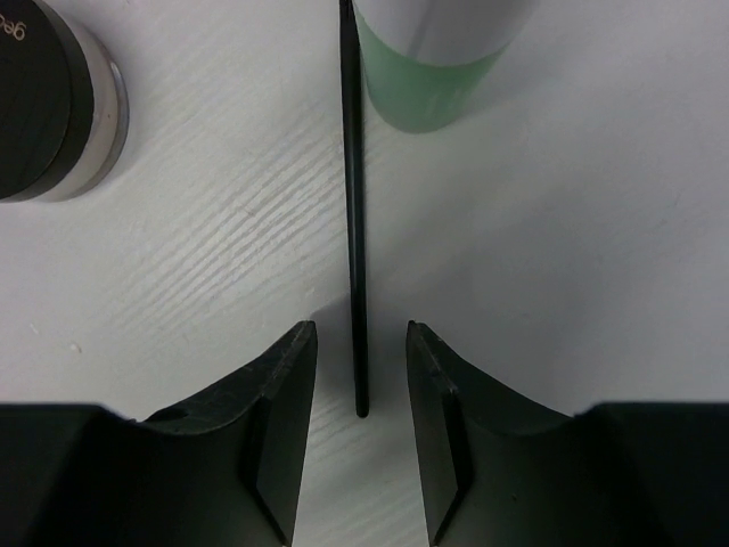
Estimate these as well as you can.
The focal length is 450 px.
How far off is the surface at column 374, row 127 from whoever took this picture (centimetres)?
14.2 centimetres
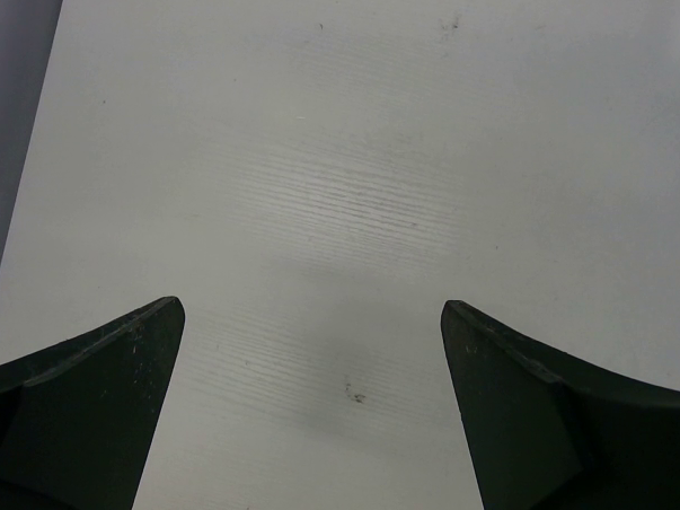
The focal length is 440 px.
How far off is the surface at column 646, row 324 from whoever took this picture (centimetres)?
31.0 centimetres
